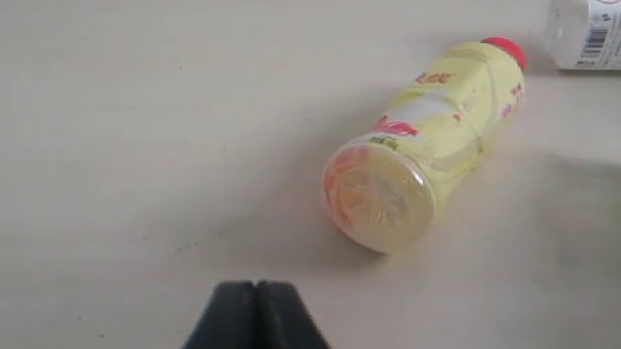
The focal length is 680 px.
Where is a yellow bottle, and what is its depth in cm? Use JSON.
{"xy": [391, 177], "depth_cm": 32.5}
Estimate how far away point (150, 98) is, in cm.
50.1
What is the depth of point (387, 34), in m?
0.600
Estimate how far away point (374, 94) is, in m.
0.514
